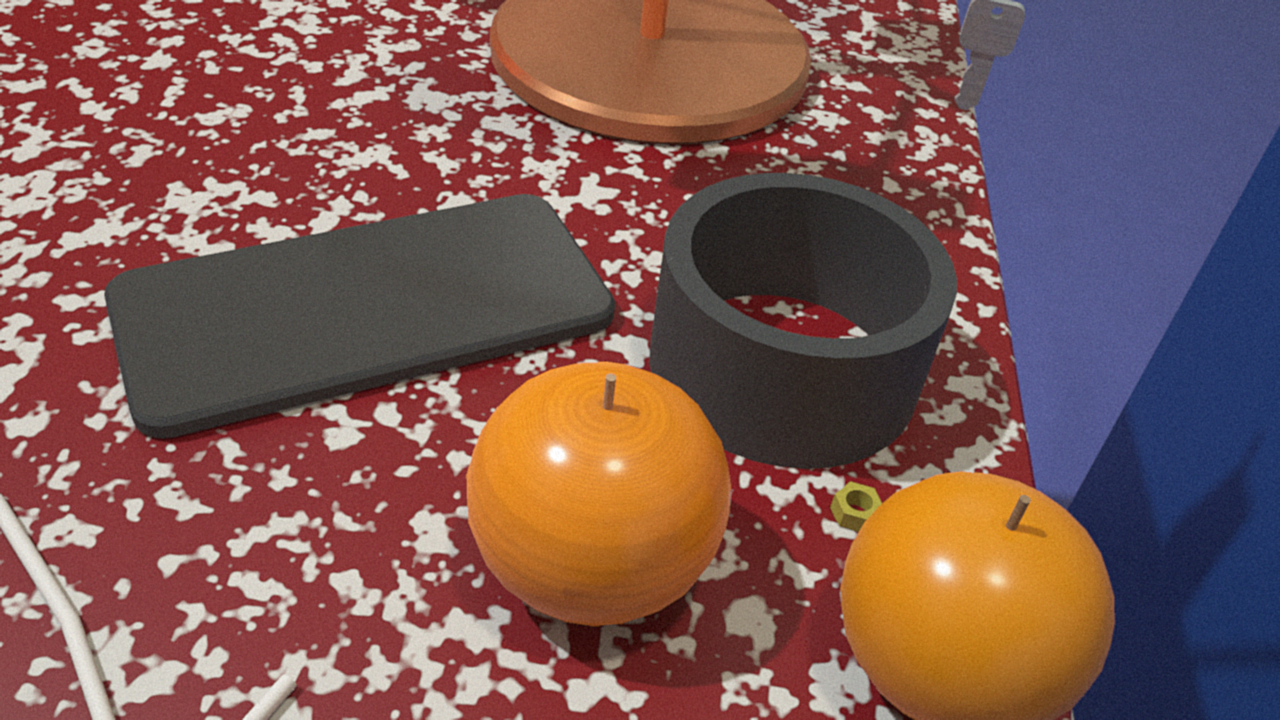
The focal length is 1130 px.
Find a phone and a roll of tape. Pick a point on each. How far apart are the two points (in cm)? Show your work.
Phone: pixel (347, 311), depth ≈ 37.7 cm
Roll of tape: pixel (816, 263), depth ≈ 40.4 cm
Difference in the image plane ≈ 16.1 cm
Depth difference = 40.4 − 37.7 = 2.7 cm
Total distance = √(difference in the image plane² + depth difference²) = √(16.1² + 2.7²) = 16.3 cm
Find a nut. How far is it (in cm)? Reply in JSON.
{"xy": [856, 498], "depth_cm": 34.5}
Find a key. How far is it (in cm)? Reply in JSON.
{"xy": [986, 43], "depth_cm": 38.4}
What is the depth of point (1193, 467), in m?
0.937
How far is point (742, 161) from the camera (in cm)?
48.0
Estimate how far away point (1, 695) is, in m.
0.277
